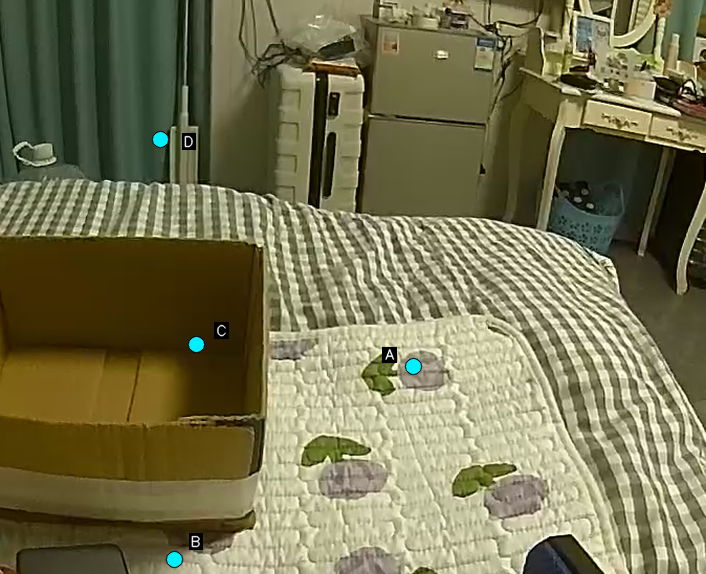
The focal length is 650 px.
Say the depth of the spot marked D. 2.4 meters
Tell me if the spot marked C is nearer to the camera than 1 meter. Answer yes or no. yes
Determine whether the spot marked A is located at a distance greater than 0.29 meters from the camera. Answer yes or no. yes
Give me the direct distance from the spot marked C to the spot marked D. 2.1 meters
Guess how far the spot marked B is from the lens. 0.4 meters
